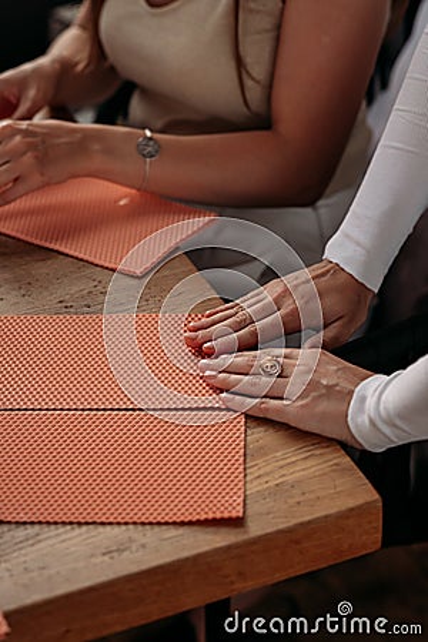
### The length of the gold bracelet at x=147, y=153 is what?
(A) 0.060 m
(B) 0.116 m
A

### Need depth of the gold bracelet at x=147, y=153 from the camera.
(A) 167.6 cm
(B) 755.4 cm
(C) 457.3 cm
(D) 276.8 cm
A

